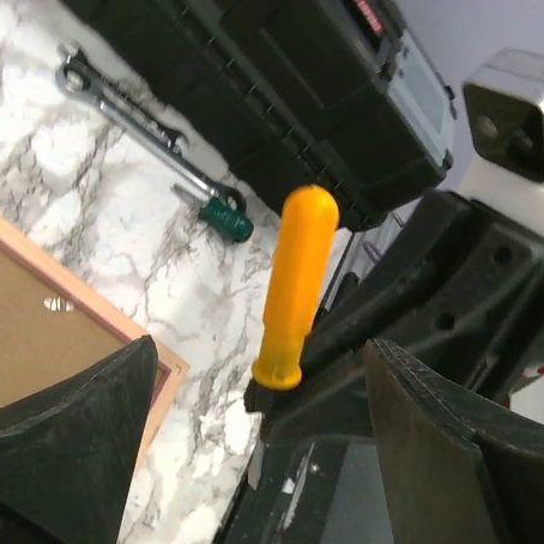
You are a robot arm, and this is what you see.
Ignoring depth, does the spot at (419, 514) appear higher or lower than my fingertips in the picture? lower
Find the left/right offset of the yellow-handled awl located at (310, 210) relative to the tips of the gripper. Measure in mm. 15 millimeters right
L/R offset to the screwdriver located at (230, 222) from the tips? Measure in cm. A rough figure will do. 5 centimeters left
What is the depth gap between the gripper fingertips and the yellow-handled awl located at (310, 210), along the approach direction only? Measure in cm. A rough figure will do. 3 centimeters
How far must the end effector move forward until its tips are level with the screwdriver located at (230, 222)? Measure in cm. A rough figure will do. 30 centimeters
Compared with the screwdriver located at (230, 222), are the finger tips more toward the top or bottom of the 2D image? bottom
